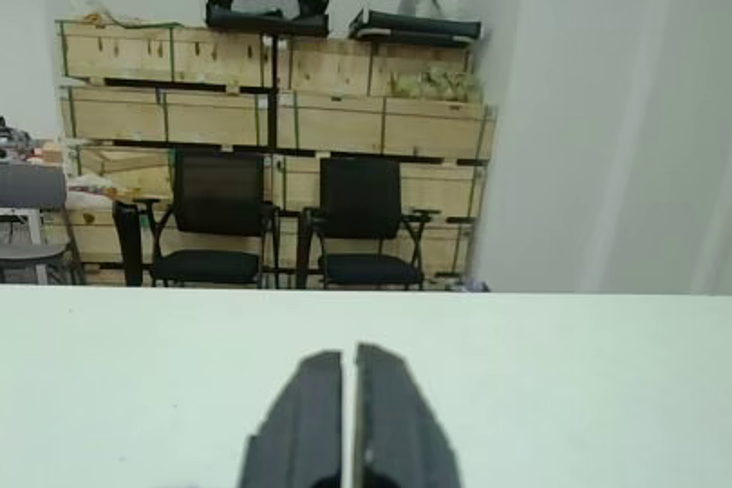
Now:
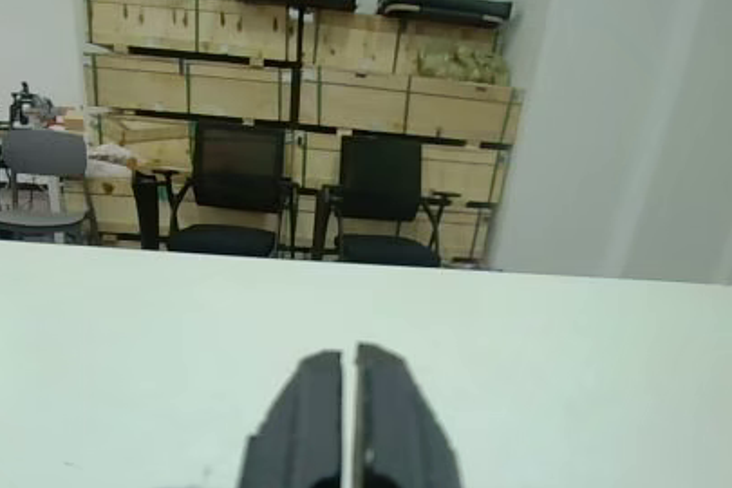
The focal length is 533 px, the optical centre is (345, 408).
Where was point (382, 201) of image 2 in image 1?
[363, 220]
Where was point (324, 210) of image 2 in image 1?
[306, 232]
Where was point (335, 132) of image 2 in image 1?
[313, 155]
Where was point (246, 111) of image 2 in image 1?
[224, 137]
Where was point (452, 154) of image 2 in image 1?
[430, 172]
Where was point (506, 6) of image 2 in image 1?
[475, 26]
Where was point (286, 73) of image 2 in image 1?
[262, 99]
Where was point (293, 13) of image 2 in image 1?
[267, 40]
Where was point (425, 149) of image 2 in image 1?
[403, 167]
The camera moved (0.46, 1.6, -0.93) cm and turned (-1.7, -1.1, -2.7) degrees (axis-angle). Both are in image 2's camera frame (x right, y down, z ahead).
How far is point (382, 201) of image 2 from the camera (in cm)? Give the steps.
Match in image 1: (363, 220)
Lens distortion: small
With the camera's turn undone = (363, 220) rotated by (1.7, 1.1, 2.7) degrees = (383, 203)
Shift in y = 203 - 201 = 2 px, too small to triangulate
Estimated depth ≈ 254.7 cm
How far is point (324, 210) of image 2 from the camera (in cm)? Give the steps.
Match in image 1: (306, 232)
Lens distortion: small
With the camera's turn undone = (306, 232) rotated by (1.7, 1.1, 2.7) degrees = (325, 213)
Shift in y = 213 - 210 = 3 px, too small to triangulate
Estimated depth ≈ 251.0 cm
